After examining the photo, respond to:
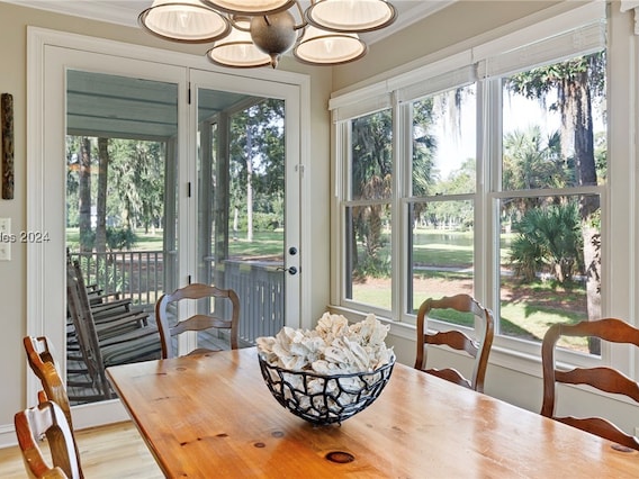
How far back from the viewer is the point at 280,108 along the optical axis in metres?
3.75

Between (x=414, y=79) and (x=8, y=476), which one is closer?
(x=8, y=476)

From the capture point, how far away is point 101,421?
308 centimetres

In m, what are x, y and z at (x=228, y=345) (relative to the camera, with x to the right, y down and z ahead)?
(-0.63, 0.74, 3.37)

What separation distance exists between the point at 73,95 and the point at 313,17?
215cm

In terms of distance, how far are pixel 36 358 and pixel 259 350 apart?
1.82ft

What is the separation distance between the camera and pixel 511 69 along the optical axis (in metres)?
2.48

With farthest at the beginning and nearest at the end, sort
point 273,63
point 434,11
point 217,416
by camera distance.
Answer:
point 434,11 → point 273,63 → point 217,416

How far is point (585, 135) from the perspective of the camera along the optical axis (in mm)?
2242

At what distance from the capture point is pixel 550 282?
2401mm

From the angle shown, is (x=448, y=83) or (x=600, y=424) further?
(x=448, y=83)

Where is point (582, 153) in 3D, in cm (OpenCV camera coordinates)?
(123, -40, 225)

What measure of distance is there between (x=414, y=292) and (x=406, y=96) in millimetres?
1307

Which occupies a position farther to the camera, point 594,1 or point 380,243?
point 380,243

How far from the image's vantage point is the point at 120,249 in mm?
3207

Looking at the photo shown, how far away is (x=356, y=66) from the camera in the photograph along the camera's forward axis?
369 cm

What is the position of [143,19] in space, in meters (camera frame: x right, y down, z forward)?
(-0.59, -0.73, 1.62)

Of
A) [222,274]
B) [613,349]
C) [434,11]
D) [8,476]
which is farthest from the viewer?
[222,274]

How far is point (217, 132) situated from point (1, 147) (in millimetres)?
1327

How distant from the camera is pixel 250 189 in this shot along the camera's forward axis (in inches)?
144

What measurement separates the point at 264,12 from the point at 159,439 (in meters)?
1.18

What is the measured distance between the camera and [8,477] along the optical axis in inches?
97.6

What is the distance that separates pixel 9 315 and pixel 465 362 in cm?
267
